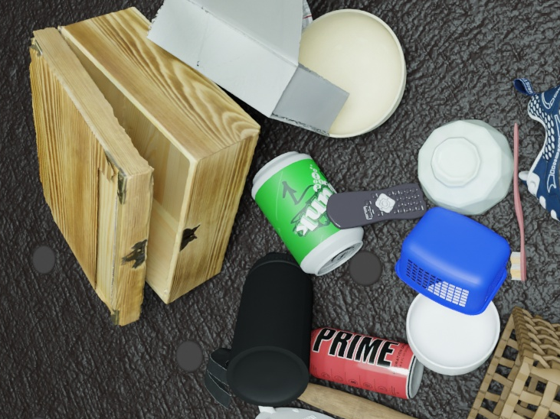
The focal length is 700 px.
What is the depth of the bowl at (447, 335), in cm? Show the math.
Edges: (405, 331), (500, 331)
Real size parallel to the image plane ≈ 10.7 cm
Size in pixels = 500 − 405 = 95 px
Distance = focal length × real size ÷ size in pixels = 700 × 10.7 ÷ 95 = 78.8 cm
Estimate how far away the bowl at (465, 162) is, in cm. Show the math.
Edges: (465, 119), (465, 215)
Real size parallel to the image plane ≈ 11.1 cm
Size in pixels = 215 − 119 = 96 px
Distance = focal length × real size ÷ size in pixels = 700 × 11.1 ÷ 96 = 80.9 cm
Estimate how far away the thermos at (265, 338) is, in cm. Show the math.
Edges: (274, 252), (266, 406)
Real size parallel to the image plane ≈ 18.0 cm
Size in pixels = √((274 − 266)² + (406 − 252)²) = 154 px
Distance = focal length × real size ÷ size in pixels = 700 × 18.0 ÷ 154 = 81.8 cm
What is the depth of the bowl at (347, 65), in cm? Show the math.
Edges: (352, 9), (352, 137)
Real size parallel to the image plane ≈ 15.6 cm
Size in pixels = 137 − 9 = 128 px
Distance = focal length × real size ÷ size in pixels = 700 × 15.6 ÷ 128 = 85.3 cm
